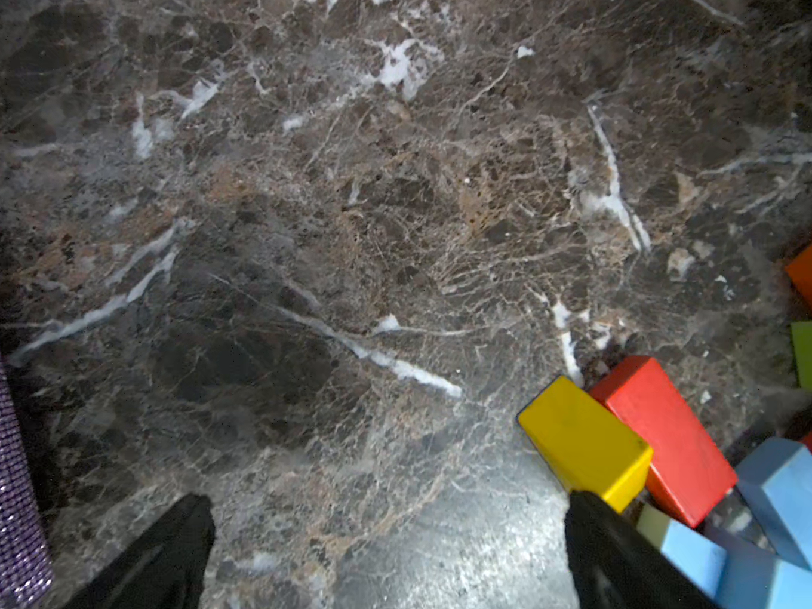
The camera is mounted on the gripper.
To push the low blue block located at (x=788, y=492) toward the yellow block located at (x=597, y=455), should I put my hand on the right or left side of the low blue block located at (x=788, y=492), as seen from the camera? right
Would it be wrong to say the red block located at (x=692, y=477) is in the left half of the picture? yes
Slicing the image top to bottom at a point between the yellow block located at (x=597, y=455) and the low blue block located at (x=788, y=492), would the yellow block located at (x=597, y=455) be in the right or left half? left
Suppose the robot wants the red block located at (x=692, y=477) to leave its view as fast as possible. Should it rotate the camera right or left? left
